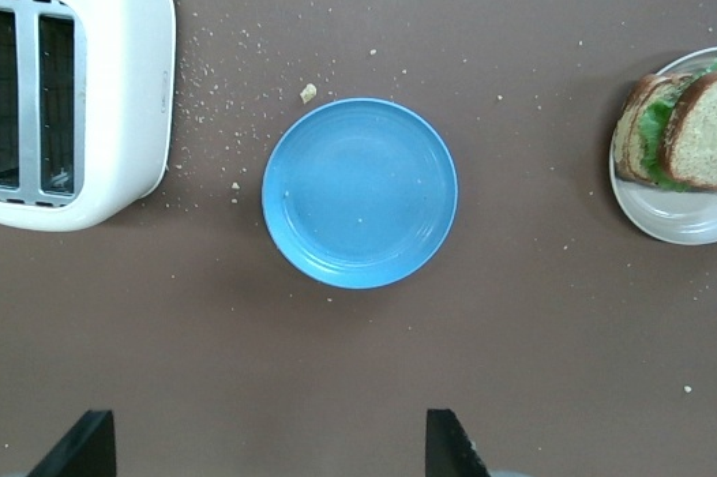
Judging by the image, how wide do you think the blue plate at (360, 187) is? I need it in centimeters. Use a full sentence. The real-world width of the blue plate at (360, 187) is close to 19.6 cm.
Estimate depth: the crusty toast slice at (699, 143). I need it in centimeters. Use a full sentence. Measured from the camera, the crusty toast slice at (699, 143) is 46.0 cm away.
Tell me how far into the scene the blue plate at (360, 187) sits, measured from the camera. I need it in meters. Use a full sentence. The blue plate at (360, 187) has a depth from the camera of 0.549 m.
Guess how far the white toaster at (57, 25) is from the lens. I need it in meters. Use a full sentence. The estimated depth of the white toaster at (57, 25) from the camera is 0.375 m.
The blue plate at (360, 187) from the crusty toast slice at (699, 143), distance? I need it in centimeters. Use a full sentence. The distance of the blue plate at (360, 187) from the crusty toast slice at (699, 143) is about 30.5 cm.
